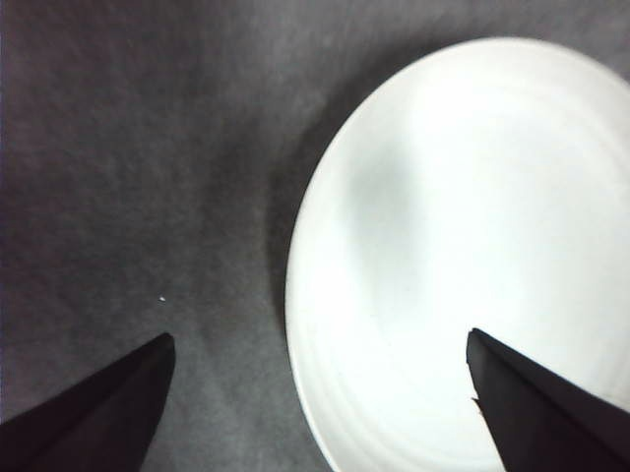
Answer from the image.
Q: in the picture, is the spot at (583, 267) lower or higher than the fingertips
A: Higher.
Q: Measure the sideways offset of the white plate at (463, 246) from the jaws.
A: Right 60 millimetres.
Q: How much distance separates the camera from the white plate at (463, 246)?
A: 195 millimetres.
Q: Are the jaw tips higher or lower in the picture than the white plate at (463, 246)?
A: Lower.
